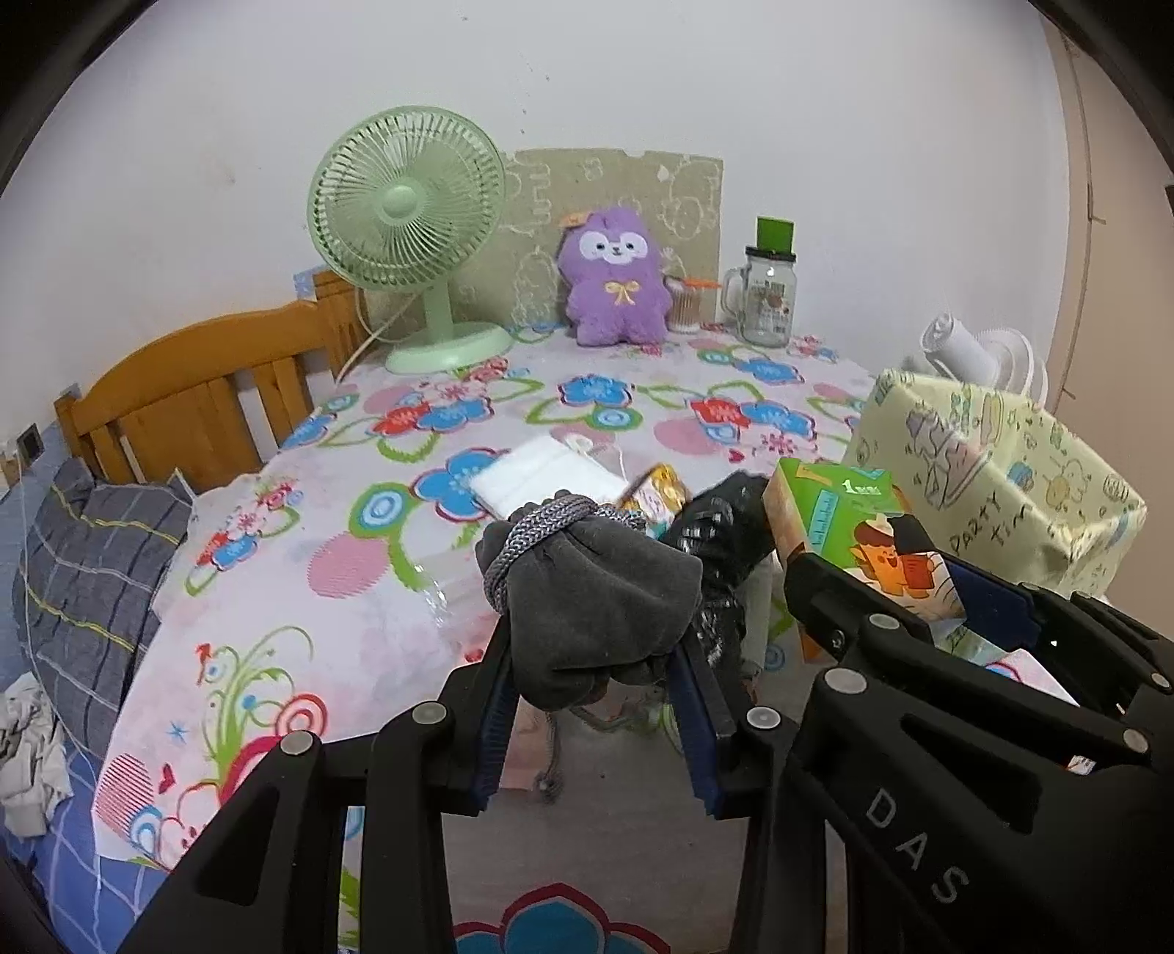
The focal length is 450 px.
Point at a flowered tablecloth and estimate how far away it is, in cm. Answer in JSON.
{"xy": [441, 470], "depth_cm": 32.4}
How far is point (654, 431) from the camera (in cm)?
36.4
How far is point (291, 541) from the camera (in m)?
0.259
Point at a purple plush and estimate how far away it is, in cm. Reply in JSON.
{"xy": [613, 275], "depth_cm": 51.9}
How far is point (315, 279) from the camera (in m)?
0.519
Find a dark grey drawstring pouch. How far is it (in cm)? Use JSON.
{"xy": [599, 595], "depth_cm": 10.2}
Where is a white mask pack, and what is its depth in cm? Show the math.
Pixel: (547, 477)
Edges: (469, 486), (600, 464)
Span in pixels = √((600 − 469)² + (486 − 464)²) = 133 px
Physical span ≈ 8.3 cm
Depth = focal length × physical span ÷ span in pixels = 450 × 8.3 ÷ 133 = 28.1 cm
